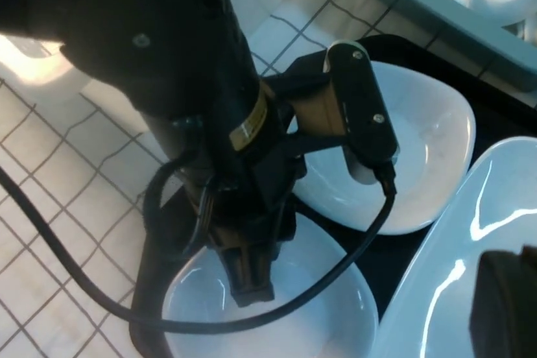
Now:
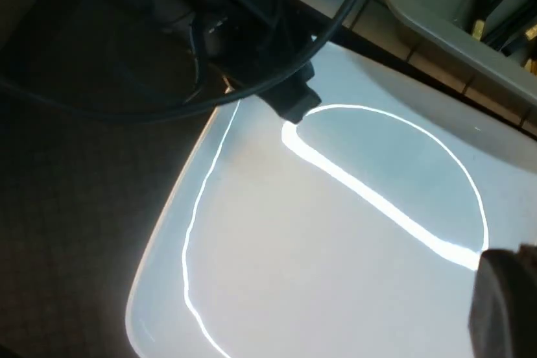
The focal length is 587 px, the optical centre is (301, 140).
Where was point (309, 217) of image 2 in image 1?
out of view
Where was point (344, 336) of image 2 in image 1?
out of view
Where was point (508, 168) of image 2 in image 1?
out of view
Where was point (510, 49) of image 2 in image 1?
out of view
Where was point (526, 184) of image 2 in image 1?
out of view
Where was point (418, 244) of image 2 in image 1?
out of view
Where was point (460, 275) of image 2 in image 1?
out of view
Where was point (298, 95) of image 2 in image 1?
moved
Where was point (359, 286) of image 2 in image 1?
out of view
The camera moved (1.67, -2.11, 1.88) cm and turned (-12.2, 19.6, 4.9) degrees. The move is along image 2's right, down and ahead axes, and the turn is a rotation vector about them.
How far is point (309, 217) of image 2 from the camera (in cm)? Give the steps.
In image 1: out of view, so can't triangulate
Depth ≈ 39.1 cm
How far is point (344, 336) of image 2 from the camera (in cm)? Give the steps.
In image 1: out of view, so can't triangulate
Depth ≈ 37.8 cm
